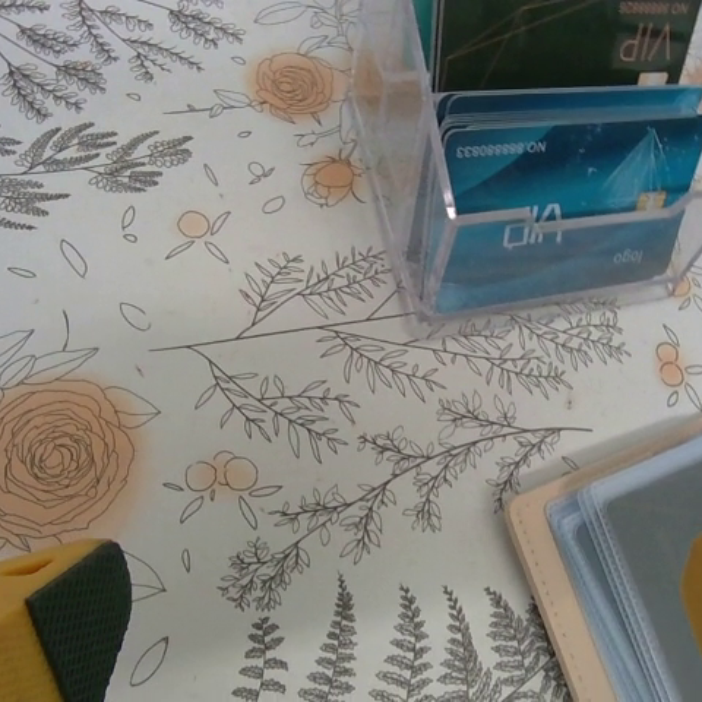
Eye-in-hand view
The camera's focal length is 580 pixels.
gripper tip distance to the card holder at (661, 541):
11.5 cm
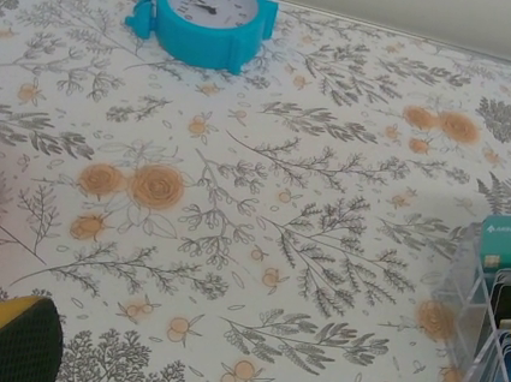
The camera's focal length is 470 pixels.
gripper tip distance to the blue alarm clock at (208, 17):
39.1 cm
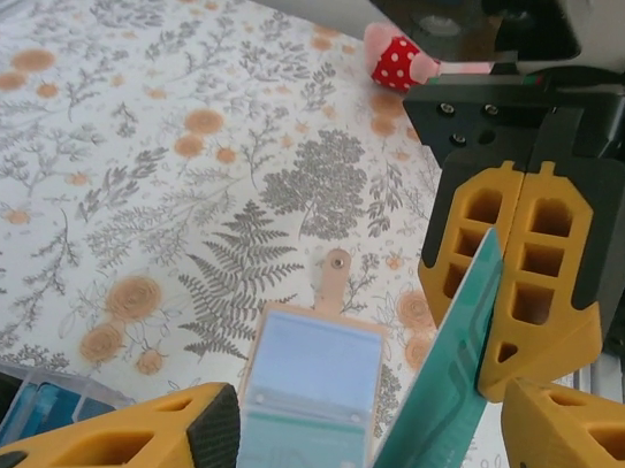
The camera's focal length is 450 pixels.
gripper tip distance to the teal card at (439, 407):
2.3 cm
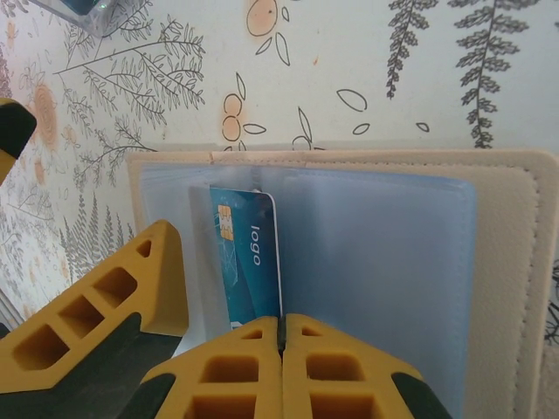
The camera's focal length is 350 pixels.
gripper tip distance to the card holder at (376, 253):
3.3 cm
